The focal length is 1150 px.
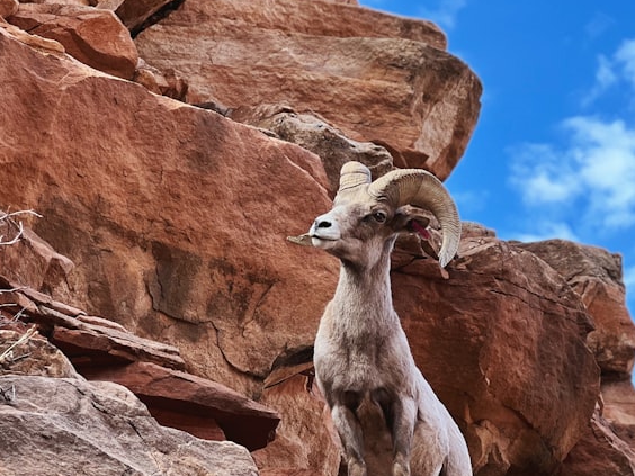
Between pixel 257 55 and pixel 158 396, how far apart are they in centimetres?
1003

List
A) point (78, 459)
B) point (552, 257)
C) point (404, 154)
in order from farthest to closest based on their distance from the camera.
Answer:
point (552, 257), point (404, 154), point (78, 459)

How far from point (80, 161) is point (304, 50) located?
23.4ft

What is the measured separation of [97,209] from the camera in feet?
33.9

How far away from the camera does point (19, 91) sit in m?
10.1

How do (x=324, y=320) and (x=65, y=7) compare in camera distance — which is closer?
(x=324, y=320)

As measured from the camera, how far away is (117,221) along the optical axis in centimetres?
1042

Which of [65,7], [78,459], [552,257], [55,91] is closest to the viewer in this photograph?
[78,459]

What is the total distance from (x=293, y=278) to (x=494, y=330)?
3244 millimetres

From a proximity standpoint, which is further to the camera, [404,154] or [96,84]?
[404,154]

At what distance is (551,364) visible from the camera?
13689 millimetres

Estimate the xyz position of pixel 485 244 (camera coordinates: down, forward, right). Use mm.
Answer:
(82, 13668, 1997)

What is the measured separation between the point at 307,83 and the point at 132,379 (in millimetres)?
9796

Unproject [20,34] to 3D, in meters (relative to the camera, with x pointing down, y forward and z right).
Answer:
(-1.96, 11.16, -2.85)

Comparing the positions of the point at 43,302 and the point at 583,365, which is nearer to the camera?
the point at 43,302

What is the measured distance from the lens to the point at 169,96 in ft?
44.4

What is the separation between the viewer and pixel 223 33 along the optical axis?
54.9ft

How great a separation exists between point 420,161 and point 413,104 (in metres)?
0.83

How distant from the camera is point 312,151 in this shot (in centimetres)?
1309

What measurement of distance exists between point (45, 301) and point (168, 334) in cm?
315

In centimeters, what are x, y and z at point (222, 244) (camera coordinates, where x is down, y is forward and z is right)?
(6, 1084, -90)

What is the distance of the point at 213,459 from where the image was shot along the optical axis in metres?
5.51

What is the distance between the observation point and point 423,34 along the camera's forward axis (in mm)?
18163
